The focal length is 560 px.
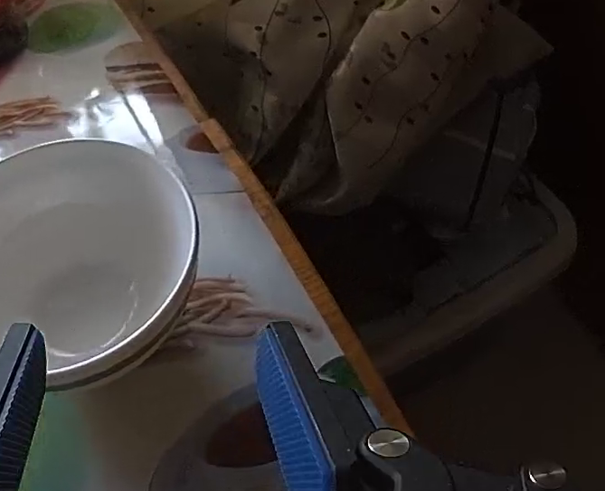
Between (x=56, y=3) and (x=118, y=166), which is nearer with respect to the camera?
(x=118, y=166)

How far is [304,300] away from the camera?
24.4cm

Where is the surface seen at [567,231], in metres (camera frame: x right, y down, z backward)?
(0.369, -0.011, -0.706)

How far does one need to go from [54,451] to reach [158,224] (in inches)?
3.98

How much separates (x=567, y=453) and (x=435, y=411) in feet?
0.813

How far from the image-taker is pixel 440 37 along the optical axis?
1.440 feet

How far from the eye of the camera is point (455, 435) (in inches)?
32.26

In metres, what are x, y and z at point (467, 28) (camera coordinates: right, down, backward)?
(0.149, -0.176, -0.437)

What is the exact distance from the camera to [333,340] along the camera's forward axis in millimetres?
233

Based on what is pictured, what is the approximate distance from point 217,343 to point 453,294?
0.465 meters

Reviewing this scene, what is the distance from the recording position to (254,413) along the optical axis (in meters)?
0.211

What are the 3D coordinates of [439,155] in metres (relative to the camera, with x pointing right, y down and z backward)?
(0.153, -0.093, -0.593)

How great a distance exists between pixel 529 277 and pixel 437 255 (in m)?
0.137

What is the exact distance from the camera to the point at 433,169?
59.8 cm

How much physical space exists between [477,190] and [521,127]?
0.326 ft

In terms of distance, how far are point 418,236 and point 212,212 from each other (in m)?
0.419

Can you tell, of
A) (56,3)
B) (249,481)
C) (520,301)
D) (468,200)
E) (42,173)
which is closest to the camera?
(249,481)

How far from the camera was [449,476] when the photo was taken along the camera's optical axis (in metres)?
0.079

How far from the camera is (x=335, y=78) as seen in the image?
477mm

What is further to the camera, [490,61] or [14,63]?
[490,61]

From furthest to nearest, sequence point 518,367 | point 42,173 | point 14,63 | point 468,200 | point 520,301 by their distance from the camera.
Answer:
point 518,367
point 520,301
point 468,200
point 14,63
point 42,173

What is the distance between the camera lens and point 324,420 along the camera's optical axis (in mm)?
91

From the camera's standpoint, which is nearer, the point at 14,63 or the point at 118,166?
the point at 118,166
